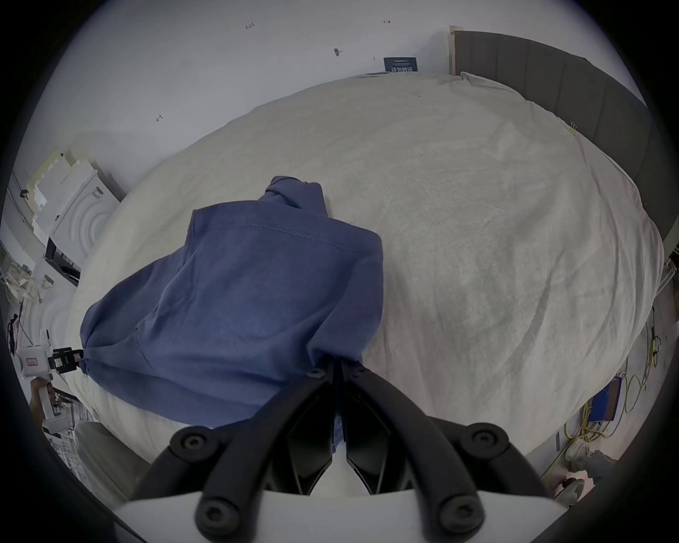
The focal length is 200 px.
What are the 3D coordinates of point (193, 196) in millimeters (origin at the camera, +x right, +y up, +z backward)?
(-269, 139, -289)

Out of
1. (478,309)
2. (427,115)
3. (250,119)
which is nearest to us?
(478,309)

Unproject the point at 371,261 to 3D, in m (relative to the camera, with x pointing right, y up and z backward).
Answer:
(0.022, 0.008, -0.142)

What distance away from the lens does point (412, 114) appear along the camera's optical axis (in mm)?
286

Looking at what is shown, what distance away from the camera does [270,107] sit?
563 millimetres

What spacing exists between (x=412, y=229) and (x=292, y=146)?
0.252 metres

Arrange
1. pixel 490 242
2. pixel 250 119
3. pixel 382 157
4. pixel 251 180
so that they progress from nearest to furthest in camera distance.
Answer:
pixel 490 242, pixel 382 157, pixel 251 180, pixel 250 119

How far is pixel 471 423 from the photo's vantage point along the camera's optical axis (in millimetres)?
87

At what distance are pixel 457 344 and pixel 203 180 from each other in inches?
18.14

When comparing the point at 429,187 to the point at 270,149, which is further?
the point at 270,149

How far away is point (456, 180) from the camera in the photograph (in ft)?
0.617

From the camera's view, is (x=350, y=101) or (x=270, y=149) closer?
(x=270, y=149)

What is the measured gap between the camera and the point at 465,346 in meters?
0.113

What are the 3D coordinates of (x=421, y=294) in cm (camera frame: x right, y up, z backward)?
(5.9, -1.6, -13.8)

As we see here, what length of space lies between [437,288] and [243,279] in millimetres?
152

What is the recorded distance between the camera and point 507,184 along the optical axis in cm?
17.6

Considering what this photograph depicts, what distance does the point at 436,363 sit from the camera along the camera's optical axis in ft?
0.371

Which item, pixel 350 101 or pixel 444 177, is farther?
pixel 350 101

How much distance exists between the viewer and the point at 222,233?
0.160 meters

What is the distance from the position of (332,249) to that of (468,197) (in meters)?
0.155

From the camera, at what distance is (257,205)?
15.5cm

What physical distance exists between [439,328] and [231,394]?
0.534 feet

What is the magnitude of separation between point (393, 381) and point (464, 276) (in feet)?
0.307
